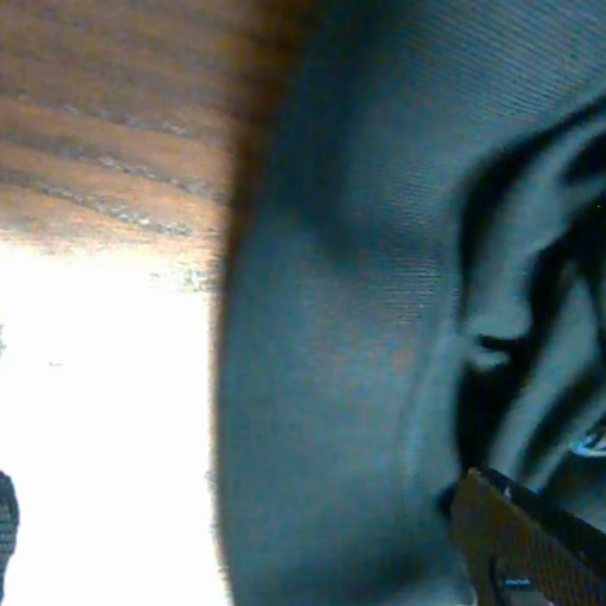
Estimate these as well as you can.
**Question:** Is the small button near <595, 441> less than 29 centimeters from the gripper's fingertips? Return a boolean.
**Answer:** True

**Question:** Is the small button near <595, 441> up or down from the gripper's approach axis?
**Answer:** Down

